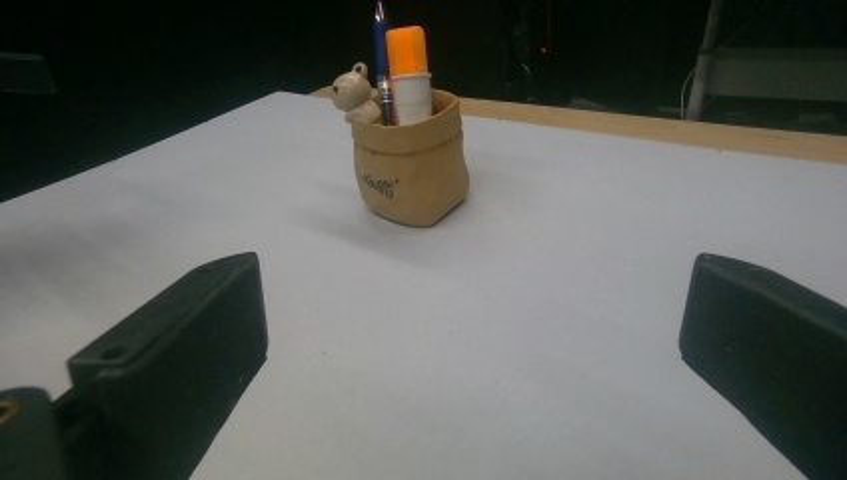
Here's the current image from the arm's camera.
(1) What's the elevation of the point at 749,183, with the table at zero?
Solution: 0.0 centimeters
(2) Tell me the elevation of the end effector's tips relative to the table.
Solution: 10.0 centimeters
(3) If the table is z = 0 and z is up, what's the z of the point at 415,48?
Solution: 10.8 centimeters
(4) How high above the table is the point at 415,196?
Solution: 2.7 centimeters
